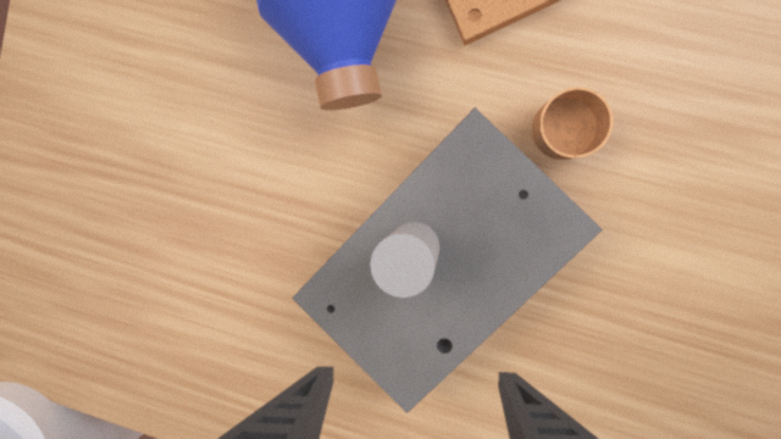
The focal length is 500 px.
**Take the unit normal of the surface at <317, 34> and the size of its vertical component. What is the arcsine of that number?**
approx. 53 degrees

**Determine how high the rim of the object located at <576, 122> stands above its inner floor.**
approx. 1 in

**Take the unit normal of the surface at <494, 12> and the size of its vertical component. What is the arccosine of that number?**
approx. 0 degrees

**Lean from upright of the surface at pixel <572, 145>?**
approx. 90 degrees

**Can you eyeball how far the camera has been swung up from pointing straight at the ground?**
approx. 9 degrees

